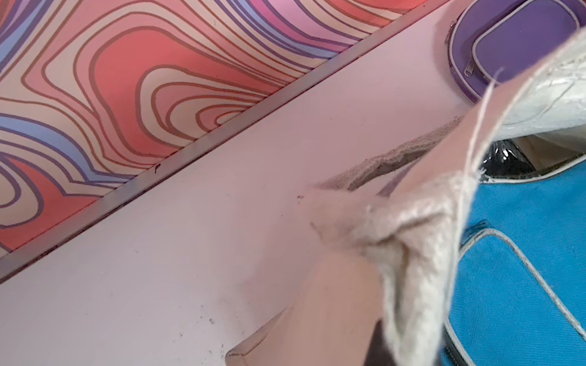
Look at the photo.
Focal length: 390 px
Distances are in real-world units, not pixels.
[INFO] the point at 530,236 → the point at 204,180 length: 14.6 in.
[INFO] nearer of the blue paddle cover at 550,265 and the point at 427,335: The point at 427,335.
[INFO] the point at 530,236 z-depth: 8.8 in.
[INFO] depth of the point at 572,220: 9.1 in.
[INFO] the point at 516,290 depth estimate: 8.5 in.
